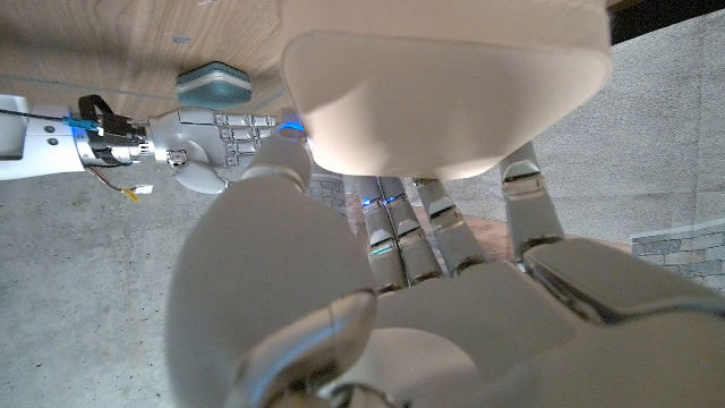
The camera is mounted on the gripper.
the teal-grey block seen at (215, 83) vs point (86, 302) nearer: the teal-grey block seen at (215, 83)
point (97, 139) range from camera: 34.9 cm
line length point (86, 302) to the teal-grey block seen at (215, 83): 62.8 cm
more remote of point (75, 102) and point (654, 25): point (75, 102)
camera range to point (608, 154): 36.8 cm
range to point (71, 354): 60.4 cm
